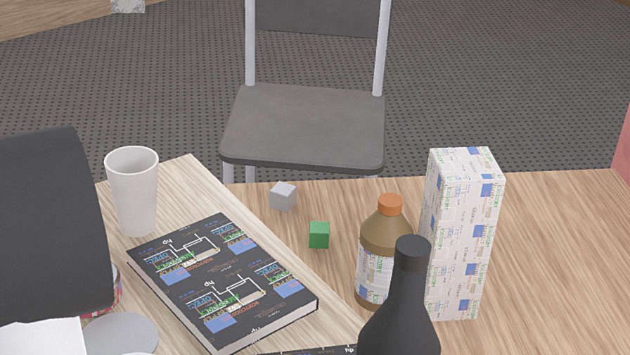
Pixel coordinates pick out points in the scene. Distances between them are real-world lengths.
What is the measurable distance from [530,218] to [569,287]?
0.15m

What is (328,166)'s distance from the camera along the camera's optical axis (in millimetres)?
2120

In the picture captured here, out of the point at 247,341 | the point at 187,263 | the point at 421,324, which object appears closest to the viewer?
the point at 421,324

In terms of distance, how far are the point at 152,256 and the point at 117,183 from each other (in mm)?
107

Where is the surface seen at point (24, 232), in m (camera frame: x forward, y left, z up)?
(0.375, 0.132, -0.025)

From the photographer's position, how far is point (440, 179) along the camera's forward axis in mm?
930

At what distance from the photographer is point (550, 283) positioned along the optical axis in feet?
3.63

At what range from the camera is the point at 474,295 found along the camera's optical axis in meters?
1.02

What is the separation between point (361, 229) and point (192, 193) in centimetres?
33.7

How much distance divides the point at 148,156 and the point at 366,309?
1.196ft

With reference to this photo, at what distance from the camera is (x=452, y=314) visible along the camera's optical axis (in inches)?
40.66

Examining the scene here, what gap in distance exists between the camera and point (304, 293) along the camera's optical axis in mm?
1036

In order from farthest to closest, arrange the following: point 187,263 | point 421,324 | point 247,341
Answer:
point 187,263 → point 247,341 → point 421,324

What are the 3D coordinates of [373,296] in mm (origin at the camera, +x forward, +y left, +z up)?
(1032, -73, -150)

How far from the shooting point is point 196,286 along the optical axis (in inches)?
40.85

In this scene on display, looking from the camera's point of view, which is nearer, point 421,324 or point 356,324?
point 421,324

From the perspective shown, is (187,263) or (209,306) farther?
(187,263)

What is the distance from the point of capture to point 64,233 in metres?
0.38

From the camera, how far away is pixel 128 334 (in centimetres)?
98.5

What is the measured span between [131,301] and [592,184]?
741 millimetres

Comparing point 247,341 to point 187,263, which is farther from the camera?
point 187,263

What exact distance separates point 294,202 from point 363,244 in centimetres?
24.2

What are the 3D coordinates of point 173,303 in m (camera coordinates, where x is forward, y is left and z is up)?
(1.017, 0.175, -0.156)
